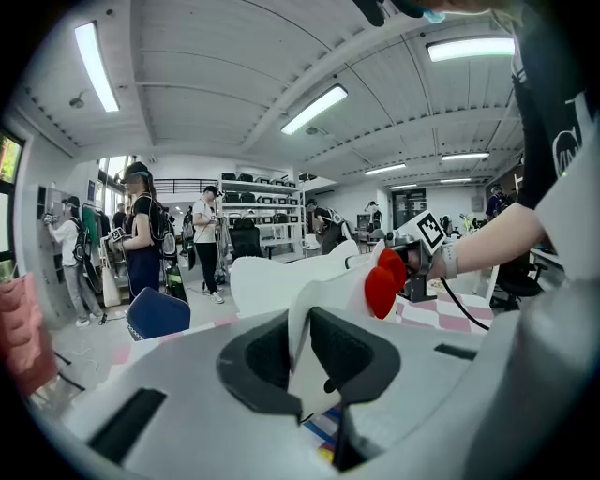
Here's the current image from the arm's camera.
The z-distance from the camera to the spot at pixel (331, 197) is 19.4 feet.
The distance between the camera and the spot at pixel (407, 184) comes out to 16.9 feet.
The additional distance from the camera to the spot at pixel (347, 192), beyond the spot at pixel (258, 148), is 8.4 feet.
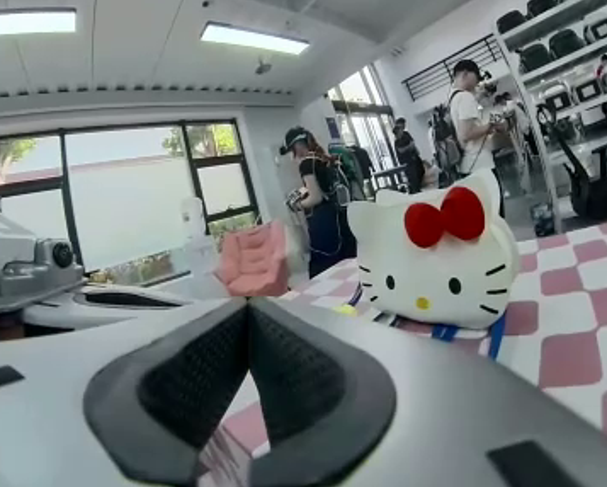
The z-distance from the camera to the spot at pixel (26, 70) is 4.0 feet.
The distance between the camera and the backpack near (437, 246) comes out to 1.1 feet.
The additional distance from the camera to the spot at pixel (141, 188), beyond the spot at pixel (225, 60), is 1.4 feet.
